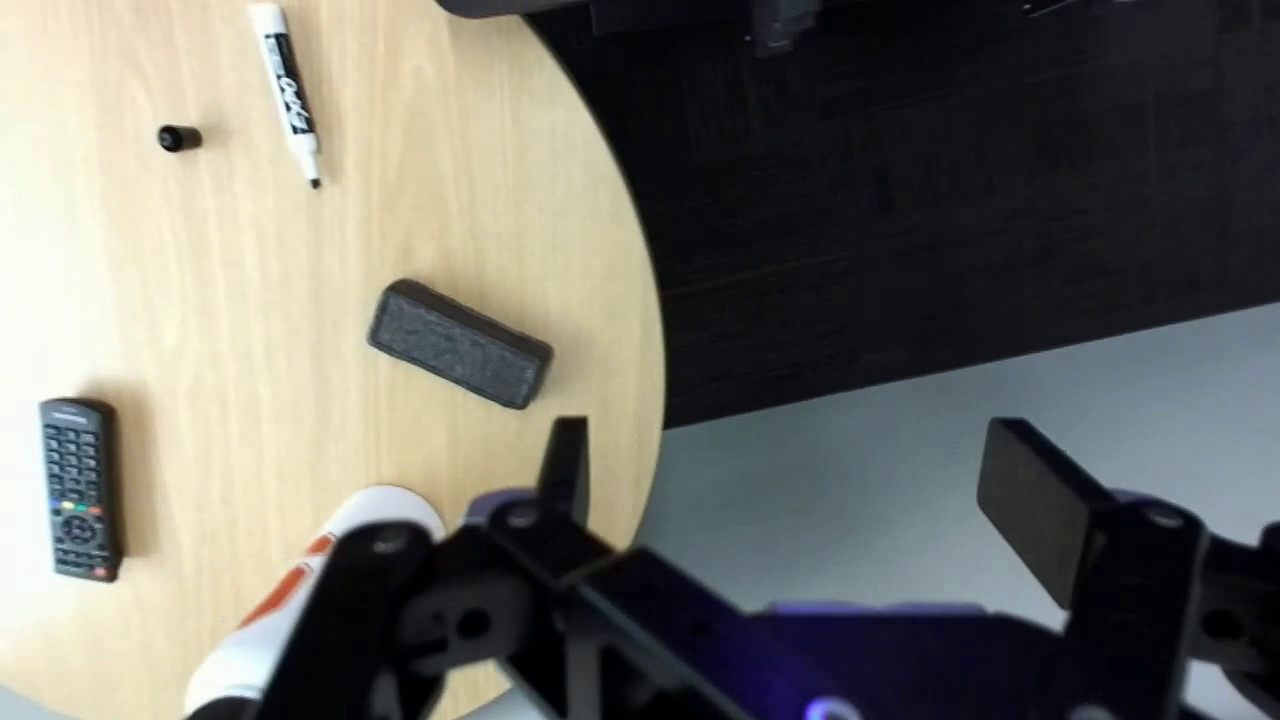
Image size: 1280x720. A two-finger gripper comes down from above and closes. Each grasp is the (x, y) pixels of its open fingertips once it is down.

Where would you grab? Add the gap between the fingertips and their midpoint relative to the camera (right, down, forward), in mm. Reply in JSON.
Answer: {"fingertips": [[436, 381], [478, 284]], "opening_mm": 85, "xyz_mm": [-141, -20, 549]}

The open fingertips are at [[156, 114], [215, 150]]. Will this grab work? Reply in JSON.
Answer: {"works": true}

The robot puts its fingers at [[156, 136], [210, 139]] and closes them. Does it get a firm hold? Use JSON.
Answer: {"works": true}

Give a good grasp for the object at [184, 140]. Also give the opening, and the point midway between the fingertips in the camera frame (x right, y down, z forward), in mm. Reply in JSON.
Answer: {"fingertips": [[143, 134], [223, 140]], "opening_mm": 56, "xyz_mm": [-321, -156, 510]}

